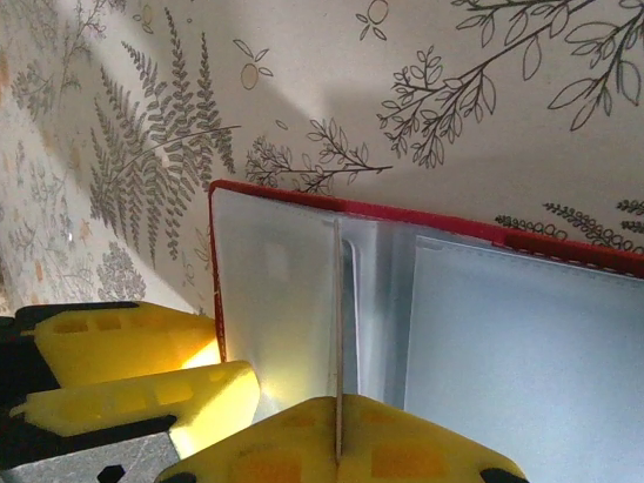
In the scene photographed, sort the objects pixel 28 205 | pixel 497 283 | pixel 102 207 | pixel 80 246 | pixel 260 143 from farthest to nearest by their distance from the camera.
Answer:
pixel 28 205
pixel 80 246
pixel 102 207
pixel 260 143
pixel 497 283

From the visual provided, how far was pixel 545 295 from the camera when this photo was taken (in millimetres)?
85

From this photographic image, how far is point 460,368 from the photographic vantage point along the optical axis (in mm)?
101

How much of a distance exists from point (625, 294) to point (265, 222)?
0.10m

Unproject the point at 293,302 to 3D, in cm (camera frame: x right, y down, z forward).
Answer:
(-0.8, 1.8, 13.6)

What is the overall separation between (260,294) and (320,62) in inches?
2.84

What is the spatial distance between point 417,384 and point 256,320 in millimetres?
61

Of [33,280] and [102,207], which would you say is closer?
[102,207]

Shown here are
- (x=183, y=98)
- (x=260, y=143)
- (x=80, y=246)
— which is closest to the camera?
(x=260, y=143)

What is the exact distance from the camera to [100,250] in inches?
10.71

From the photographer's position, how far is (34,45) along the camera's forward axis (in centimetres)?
29.8

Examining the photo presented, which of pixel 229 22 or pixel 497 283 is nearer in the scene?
pixel 497 283

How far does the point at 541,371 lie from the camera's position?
0.09 metres

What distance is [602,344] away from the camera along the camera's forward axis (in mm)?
78

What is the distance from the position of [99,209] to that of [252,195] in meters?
0.15

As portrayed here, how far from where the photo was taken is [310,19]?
0.12 meters

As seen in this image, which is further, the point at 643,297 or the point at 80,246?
the point at 80,246

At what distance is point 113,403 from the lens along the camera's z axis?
0.12 meters

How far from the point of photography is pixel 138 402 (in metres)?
0.12

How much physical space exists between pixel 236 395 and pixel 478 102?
0.10 meters

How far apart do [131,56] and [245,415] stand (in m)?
0.16

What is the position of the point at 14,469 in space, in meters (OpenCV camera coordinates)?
(-0.066, 0.049, 0.098)

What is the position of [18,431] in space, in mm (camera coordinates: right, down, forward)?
(-72, 45, 109)
